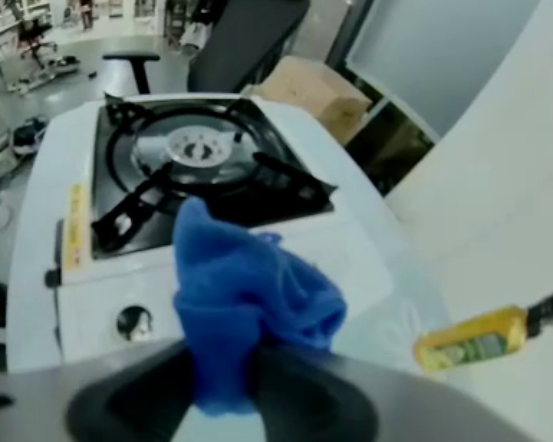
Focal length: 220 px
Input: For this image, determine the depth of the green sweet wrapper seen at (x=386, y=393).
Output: I can't tell, because I don't see any green sweet wrapper.
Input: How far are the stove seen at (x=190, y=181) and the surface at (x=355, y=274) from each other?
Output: 15.9cm
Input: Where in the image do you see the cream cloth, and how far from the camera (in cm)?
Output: I can't tell, because I don't see any cream cloth.
